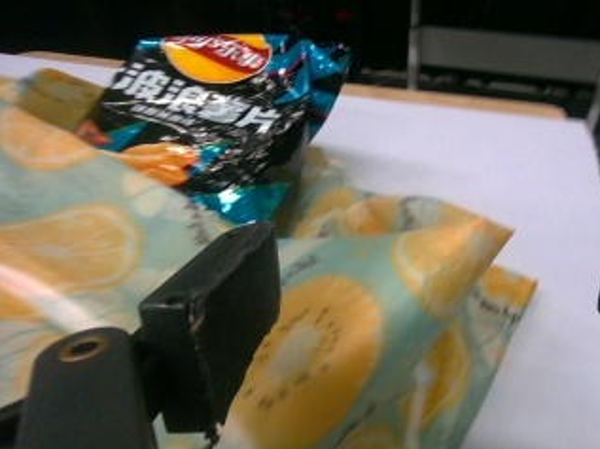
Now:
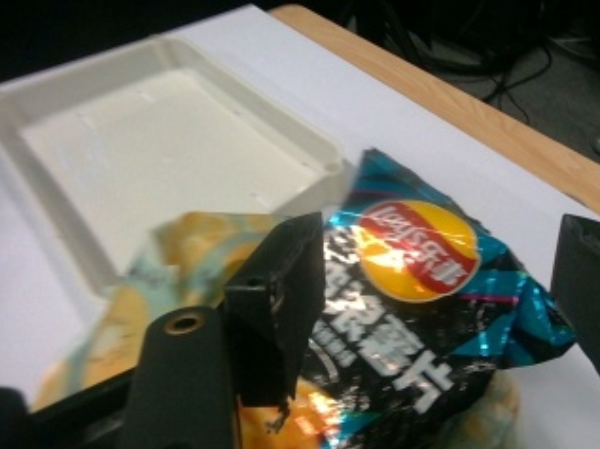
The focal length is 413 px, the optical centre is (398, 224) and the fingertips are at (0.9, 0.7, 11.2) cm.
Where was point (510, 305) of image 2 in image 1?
[302, 65]
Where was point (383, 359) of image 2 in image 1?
[220, 117]
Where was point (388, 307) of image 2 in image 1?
[212, 90]
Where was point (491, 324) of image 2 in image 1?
[294, 81]
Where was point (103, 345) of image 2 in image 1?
out of view
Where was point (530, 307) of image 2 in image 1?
[313, 60]
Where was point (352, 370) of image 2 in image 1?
[196, 125]
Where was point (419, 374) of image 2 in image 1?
[253, 118]
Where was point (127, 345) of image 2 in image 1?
out of view
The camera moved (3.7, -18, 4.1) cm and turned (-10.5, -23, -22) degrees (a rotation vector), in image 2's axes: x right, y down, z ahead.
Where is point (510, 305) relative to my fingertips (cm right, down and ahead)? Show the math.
Match in image 1: (302, 65)
Lens distortion: small
Without the rotation = (302, 65) rotated by (10.5, 23, 22) degrees = (556, -27)
Parallax in y = -27 - 305 = -332 px
Pixels from centre = -27 - 224 = -251 px
Depth = (focal length × move down - pixels from centre × move ahead) / parallax = (413 × (-18) - (-251) × 4.1) / (-332) = (-7434 - (-1029.1)) / (-332) = -6404.9 / (-332) = 19.3 cm
Right of the camera = (x - centre x) × depth / focal length = (510 - 398) × 19.3 / 413 = 5.2 cm
Down from the camera = (y - centre y) × depth / focal length = (305 - 224) × 19.3 / 413 = 3.8 cm
Offset = (right, down, depth) - fingertips = (5.2, 3.8, 19.3) - (0.9, 0.7, 11.2) = (4.3, 3.1, 8.1) cm
Between the fingers? no
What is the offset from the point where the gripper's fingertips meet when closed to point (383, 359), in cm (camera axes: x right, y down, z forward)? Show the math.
Match in image 1: (220, 117)
Lens distortion: small
Without the rotation = (220, 117) rotated by (10.5, 23, 22) degrees = (453, 13)
Parallax in y = 13 - 359 = -346 px
Pixels from centre = 13 - 224 = -211 px
Depth = (focal length × move down - pixels from centre × move ahead) / parallax = (413 × (-18) - (-211) × 4.1) / (-346) = (-7434 - (-865.1)) / (-346) = -6568.9 / (-346) = 19.0 cm
Right of the camera = (x - centre x) × depth / focal length = (383 - 398) × 19.0 / 413 = -0.7 cm
Down from the camera = (y - centre y) × depth / focal length = (359 - 224) × 19.0 / 413 = 6.2 cm
Offset = (right, down, depth) - fingertips = (-0.7, 6.2, 19.0) - (0.9, 0.7, 11.2) = (-1.6, 5.5, 7.8) cm
Between the fingers? no
